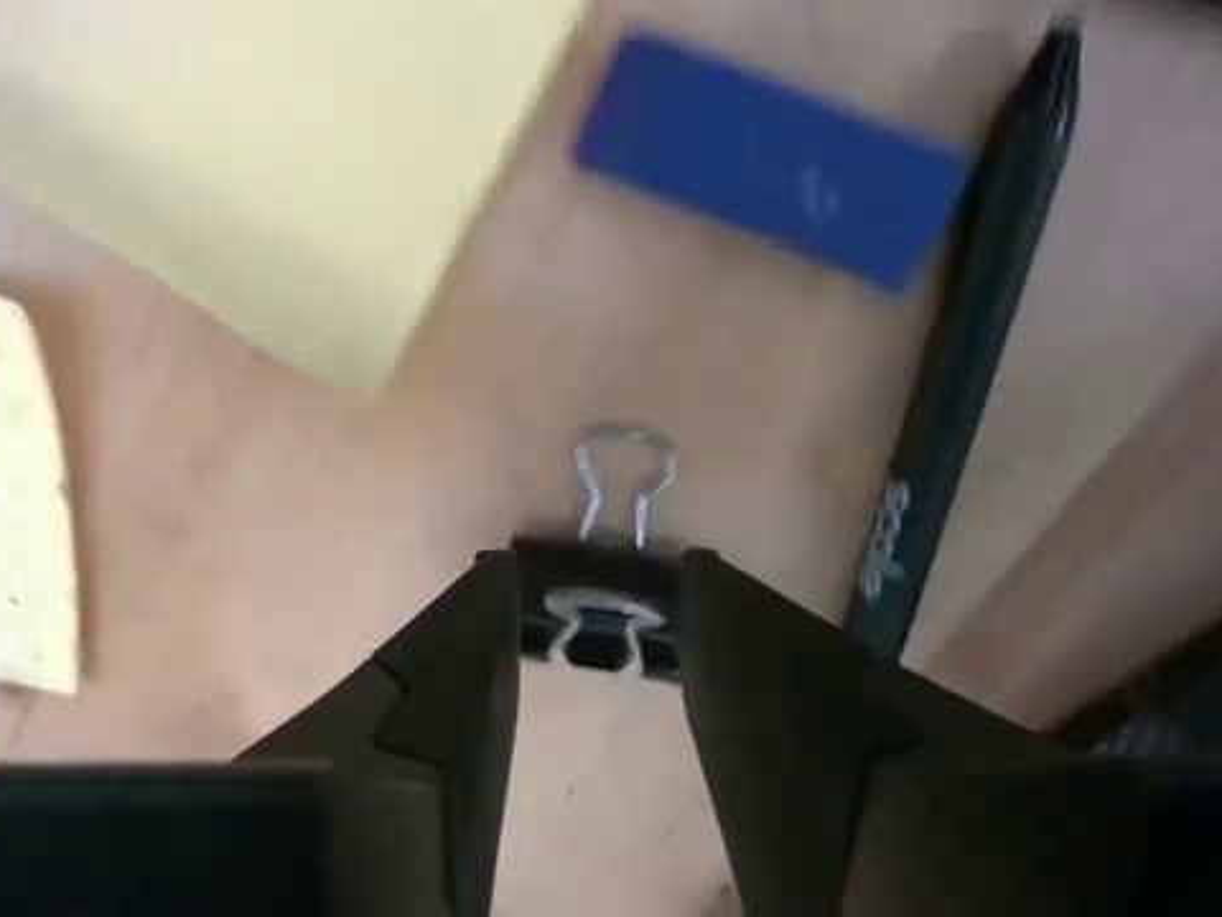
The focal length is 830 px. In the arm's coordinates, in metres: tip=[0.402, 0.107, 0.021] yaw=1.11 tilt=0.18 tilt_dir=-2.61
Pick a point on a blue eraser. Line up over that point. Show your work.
Blue eraser: at (772, 156)
Spot straight below the gripper: (622, 524)
Gap right in the image ≈ 0.018 m
Gap up in the image ≈ 0.056 m
Image right, in the arm's axes = (cos(yaw), sin(yaw)) = (cos(1.11), sin(1.11)) = (0.445, 0.896)
Image up, in the arm's axes = (-sin(yaw), cos(yaw)) = (-0.896, 0.445)
Move = gap right · image right + gap up · image up = 0.018 · (0.445, 0.896) + 0.056 · (-0.896, 0.445) = (-0.042, 0.041) m
Goal = tip + move = (0.402, 0.107) + (-0.042, 0.041) = (0.360, 0.148) m
Length of the move = √((-0.042)² + 0.041²) = 0.059 m
Already lined up (within 0.02 m)? 0.059 ≥ 0.02, so no
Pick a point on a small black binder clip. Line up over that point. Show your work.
Small black binder clip: at (604, 620)
Spot straight below the gripper: (622, 524)
Gap right in the image ≈ -0.003 m
Gap up in the image ≈ -0.015 m
Image right, in the arm's axes = (cos(yaw), sin(yaw)) = (cos(1.11), sin(1.11)) = (0.445, 0.896)
Image up, in the arm's axes = (-sin(yaw), cos(yaw)) = (-0.896, 0.445)
Move = gap right · image right + gap up · image up = -0.003 · (0.445, 0.896) + (-0.015) · (-0.896, 0.445) = (0.012, -0.009) m
Goal = tip + move = (0.402, 0.107) + (0.012, -0.009) = (0.414, 0.098) m
Length of the move = √(0.012² + (-0.009)²) = 0.015 m
Already lined up (within 0.02 m)? 0.015 < 0.02, so yes
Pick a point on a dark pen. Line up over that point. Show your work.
Dark pen: at (961, 419)
Spot straight below the gripper: (622, 524)
Gap right in the image ≈ 0.048 m
Gap up in the image ≈ 0.020 m
Image right, in the arm's axes = (cos(yaw), sin(yaw)) = (cos(1.11), sin(1.11)) = (0.445, 0.896)
Image up, in the arm's axes = (-sin(yaw), cos(yaw)) = (-0.896, 0.445)
Move = gap right · image right + gap up · image up = 0.048 · (0.445, 0.896) + 0.020 · (-0.896, 0.445) = (0.003, 0.052) m
Goal = tip + move = (0.402, 0.107) + (0.003, 0.052) = (0.405, 0.159) m
Length of the move = √(0.003² + 0.052²) = 0.052 m
Already lined up (within 0.02 m)? 0.052 ≥ 0.02, so no
